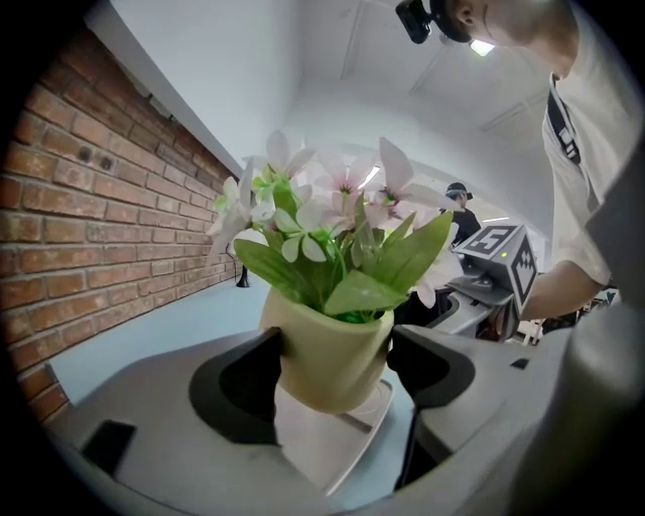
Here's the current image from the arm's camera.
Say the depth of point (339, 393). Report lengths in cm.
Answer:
8.4 centimetres.
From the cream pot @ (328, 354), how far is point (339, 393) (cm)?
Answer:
3.7 centimetres.
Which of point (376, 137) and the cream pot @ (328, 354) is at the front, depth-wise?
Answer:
The cream pot @ (328, 354).
